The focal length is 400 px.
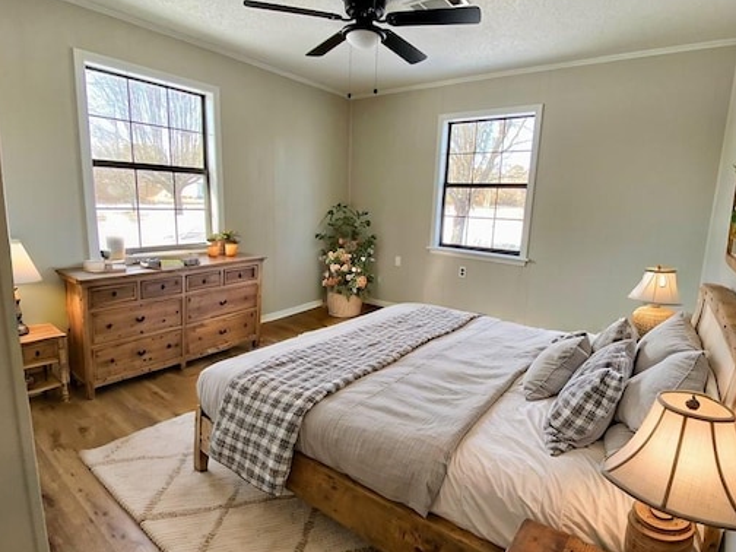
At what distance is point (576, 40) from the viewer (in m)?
3.05

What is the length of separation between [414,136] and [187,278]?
9.61ft

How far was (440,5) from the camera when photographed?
260 cm

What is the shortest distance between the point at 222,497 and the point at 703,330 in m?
2.44

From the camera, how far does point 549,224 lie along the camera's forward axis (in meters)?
3.82

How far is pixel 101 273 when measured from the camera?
2872mm

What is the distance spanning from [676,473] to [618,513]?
1.41ft

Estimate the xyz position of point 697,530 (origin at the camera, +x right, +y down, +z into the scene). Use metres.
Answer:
(0.97, 0.75, 1.14)

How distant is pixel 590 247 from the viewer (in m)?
3.61

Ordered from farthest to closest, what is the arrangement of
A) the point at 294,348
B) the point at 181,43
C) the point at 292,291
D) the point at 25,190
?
the point at 292,291
the point at 181,43
the point at 25,190
the point at 294,348

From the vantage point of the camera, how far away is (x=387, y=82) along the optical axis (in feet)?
14.5

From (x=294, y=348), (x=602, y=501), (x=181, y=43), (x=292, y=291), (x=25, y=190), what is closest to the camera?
(x=602, y=501)

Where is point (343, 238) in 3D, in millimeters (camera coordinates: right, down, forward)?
(-294, -486, 5089)

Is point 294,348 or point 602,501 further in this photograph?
point 294,348

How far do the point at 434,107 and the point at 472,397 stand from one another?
3.66 meters

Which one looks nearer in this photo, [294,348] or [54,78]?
[294,348]

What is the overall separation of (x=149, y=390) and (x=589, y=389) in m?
2.88

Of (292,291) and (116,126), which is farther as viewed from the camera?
(292,291)

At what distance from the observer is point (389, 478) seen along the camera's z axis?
1412 millimetres

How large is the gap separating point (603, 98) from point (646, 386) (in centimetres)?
310

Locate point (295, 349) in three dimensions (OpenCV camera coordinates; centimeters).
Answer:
(-38, 39, 213)

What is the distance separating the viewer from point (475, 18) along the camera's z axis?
2.15m

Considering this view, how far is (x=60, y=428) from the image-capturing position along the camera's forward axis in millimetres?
2464
